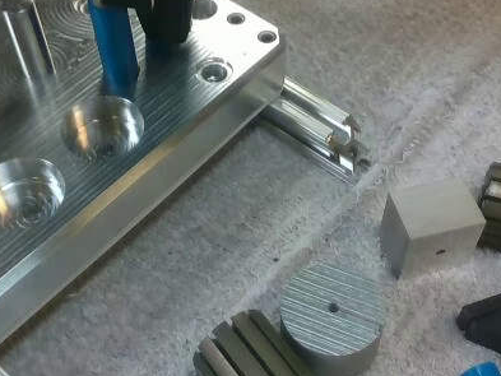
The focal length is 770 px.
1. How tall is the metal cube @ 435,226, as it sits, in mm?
36 mm
